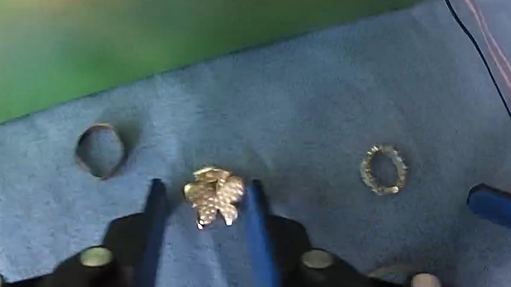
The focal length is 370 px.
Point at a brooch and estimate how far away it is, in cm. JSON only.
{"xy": [213, 203], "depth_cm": 12.8}
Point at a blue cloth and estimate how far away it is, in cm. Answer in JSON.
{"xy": [322, 101], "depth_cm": 15.9}
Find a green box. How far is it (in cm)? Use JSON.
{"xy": [145, 31], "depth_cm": 12.7}
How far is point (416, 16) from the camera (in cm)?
19.6
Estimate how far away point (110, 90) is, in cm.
15.3
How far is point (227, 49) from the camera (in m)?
0.162
